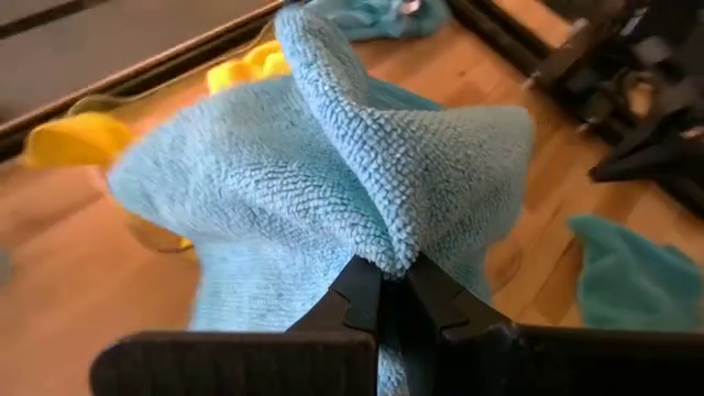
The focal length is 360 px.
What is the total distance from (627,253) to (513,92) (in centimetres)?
27.5

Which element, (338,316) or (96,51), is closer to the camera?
(338,316)

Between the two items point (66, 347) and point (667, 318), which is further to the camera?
point (667, 318)

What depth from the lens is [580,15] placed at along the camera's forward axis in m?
0.659

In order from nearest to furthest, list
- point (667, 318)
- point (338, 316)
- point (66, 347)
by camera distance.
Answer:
point (338, 316)
point (66, 347)
point (667, 318)

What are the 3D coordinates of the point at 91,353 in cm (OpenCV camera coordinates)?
(-23.5, 13.6, 31.4)

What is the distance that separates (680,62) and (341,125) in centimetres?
35.0

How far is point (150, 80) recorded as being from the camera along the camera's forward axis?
431 mm

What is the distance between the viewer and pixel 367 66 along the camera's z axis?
516mm

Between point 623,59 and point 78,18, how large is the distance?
1.853 m

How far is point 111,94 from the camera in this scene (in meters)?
0.412

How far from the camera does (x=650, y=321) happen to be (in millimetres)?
412

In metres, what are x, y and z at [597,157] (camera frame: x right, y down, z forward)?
(0.362, -0.065, 0.526)

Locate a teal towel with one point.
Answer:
(363,175)

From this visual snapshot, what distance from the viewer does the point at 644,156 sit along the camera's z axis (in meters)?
0.294

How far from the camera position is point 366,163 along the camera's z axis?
0.315 ft

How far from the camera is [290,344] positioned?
0.035 m

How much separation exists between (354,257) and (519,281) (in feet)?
1.279
